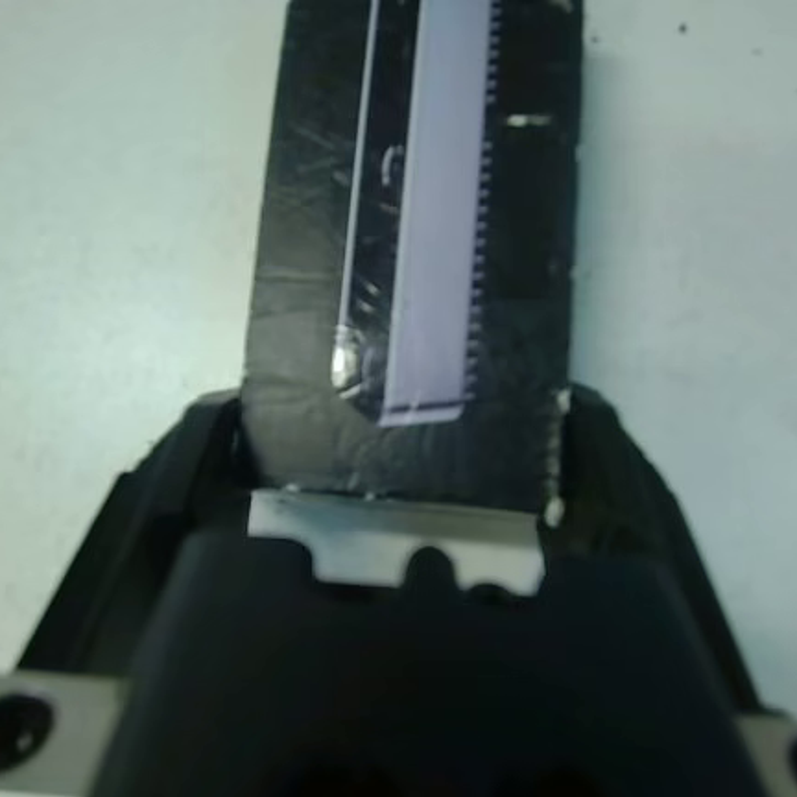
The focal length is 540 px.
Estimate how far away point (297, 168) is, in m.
0.100
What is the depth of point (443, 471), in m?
0.090
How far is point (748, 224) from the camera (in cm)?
11.4
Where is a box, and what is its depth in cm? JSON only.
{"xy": [408, 336], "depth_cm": 9.4}
